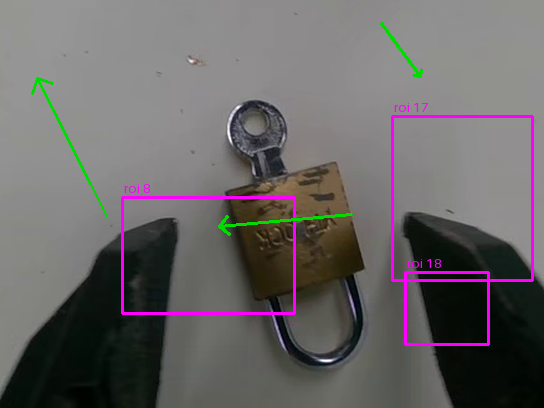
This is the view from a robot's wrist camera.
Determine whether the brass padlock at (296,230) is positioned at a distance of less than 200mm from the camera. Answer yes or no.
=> yes
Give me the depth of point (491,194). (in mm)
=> 119
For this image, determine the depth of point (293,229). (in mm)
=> 102
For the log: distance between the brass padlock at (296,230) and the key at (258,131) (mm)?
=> 25
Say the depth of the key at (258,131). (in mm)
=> 110
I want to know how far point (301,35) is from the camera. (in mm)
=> 114
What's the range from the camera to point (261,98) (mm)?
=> 112
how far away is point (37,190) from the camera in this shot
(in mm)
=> 104
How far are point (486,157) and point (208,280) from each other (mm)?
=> 72
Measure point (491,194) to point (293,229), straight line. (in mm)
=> 51
